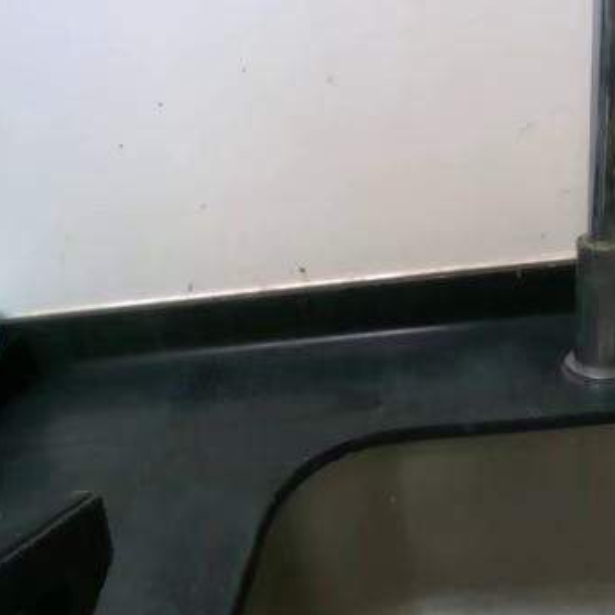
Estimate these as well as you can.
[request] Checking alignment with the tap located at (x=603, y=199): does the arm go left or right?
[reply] Right.
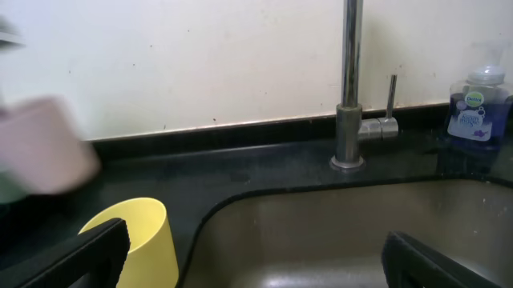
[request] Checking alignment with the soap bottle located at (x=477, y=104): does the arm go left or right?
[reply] Right.
